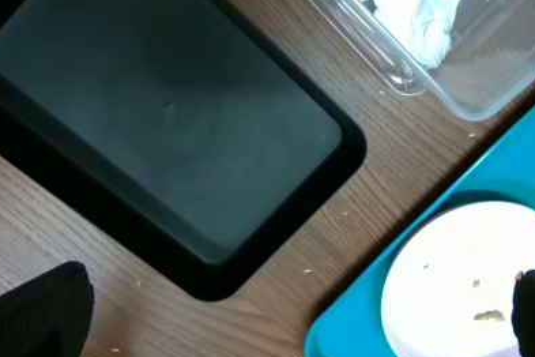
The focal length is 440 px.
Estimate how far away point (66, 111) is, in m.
0.34
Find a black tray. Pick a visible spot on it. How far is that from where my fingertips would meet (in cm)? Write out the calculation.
Where the fingertips would meet: pixel (302, 287), depth ≈ 9.5 cm
Black tray: pixel (100, 67), depth ≈ 33.3 cm
Forward = object depth - fingertip depth = 33.3 - 9.5 = 23.8 cm
Right of the fingertips ≈ -15.5 cm
Down from the fingertips ≈ -8.2 cm
Distance = sqrt(forward^2 + right^2 + down^2) = sqrt(23.8^2 + (-15.5)^2 + (-8.2)^2) = 29.6 cm
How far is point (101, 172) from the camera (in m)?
0.35
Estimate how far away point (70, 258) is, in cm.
36.3
